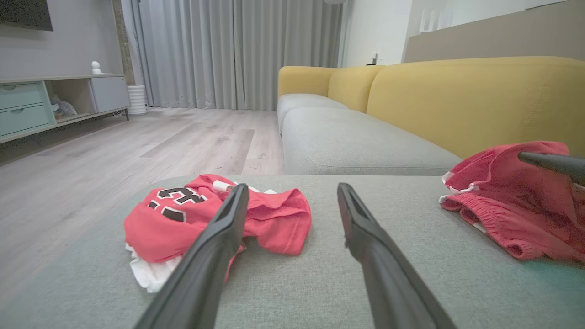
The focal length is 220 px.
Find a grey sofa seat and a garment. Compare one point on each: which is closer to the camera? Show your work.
Grey sofa seat: at (340, 142), depth ≈ 75.9 cm
Garment: at (514, 197), depth ≈ 27.4 cm
Depths: 27.4 < 75.9
Answer: garment
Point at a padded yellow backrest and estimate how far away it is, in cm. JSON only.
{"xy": [476, 104], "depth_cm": 73.7}
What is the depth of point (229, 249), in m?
0.077
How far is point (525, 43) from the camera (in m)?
0.836
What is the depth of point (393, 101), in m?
1.277
